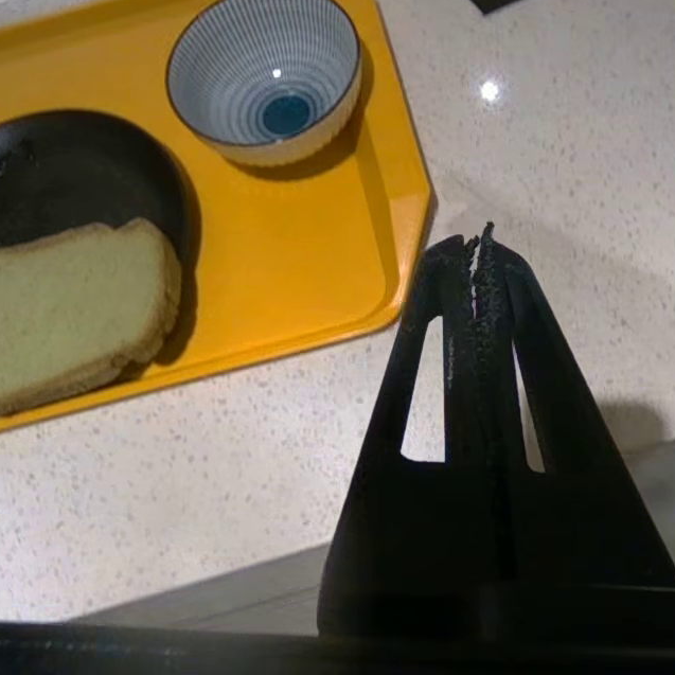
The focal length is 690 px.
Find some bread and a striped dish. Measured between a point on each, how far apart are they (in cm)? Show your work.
Bread: pixel (69, 297), depth ≈ 38.3 cm
Striped dish: pixel (262, 69), depth ≈ 43.7 cm
Gap in the image plane ≈ 17.5 cm
Depth gap = 43.7 − 38.3 = 5.4 cm
Total distance = √(gap in the image plane² + depth gap²) = √(17.5² + 5.4²) = 18.3 cm
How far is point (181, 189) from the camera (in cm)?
41.6
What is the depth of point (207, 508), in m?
0.364
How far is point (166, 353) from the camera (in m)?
0.396
